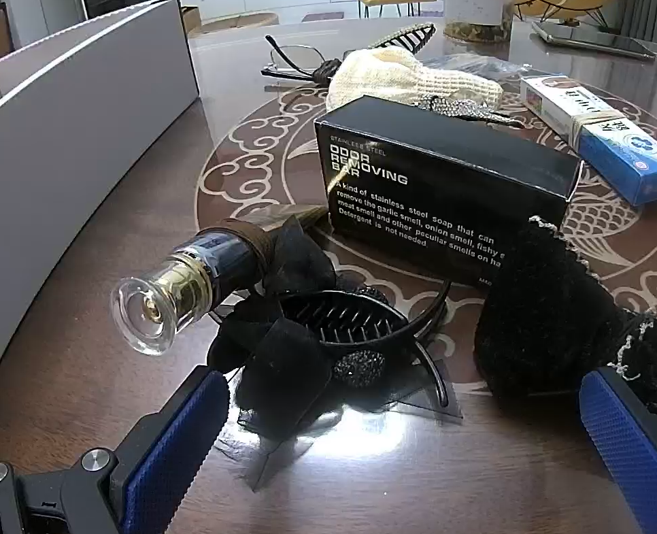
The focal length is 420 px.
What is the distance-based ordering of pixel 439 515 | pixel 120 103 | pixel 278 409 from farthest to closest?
pixel 120 103, pixel 278 409, pixel 439 515

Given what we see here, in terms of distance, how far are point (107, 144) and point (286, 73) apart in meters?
0.198

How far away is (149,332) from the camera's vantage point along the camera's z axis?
0.115 metres

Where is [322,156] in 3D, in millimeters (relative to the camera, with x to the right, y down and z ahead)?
(-4, -54, 200)

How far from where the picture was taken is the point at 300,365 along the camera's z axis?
0.150 meters

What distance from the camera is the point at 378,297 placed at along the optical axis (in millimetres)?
172

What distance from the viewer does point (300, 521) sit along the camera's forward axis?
13.4 cm

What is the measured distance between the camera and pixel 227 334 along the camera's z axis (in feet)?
0.508

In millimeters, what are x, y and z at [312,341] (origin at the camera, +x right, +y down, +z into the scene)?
(-6, 27, 152)

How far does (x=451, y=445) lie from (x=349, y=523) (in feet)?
0.162

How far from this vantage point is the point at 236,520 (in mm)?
137

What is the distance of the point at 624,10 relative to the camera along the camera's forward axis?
76.44 inches

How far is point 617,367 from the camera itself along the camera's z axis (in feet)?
0.363

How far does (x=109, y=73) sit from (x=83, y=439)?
0.242 m

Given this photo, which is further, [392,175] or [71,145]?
[71,145]

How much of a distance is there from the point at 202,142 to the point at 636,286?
12.89 inches

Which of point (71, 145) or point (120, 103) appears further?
point (120, 103)

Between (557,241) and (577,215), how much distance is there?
0.113 metres

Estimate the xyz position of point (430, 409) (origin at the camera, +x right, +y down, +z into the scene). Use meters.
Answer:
(0.039, 0.058, 0.158)

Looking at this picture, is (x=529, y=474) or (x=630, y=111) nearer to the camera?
(x=529, y=474)

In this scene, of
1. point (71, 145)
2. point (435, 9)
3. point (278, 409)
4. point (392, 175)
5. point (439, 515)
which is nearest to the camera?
point (439, 515)

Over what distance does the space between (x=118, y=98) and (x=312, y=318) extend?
241 millimetres

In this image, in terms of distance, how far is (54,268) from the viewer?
9.82 inches
